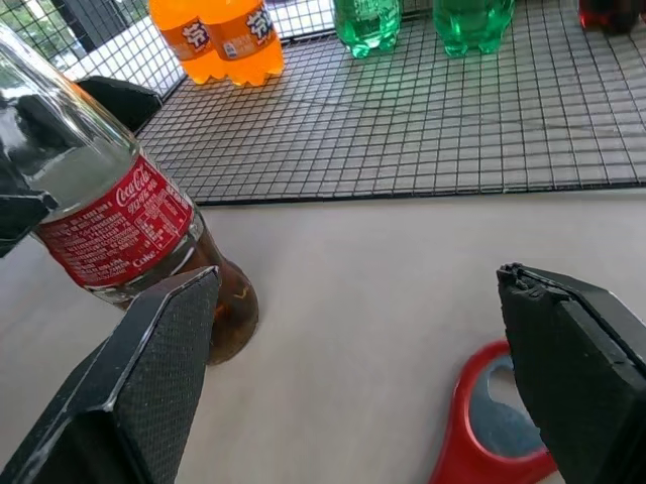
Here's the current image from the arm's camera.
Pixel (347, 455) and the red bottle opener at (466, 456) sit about 4 centimeters from each other.
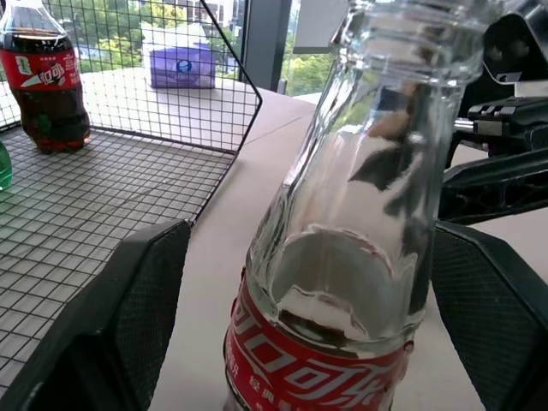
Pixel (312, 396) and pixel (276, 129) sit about 42 centimeters from each other.
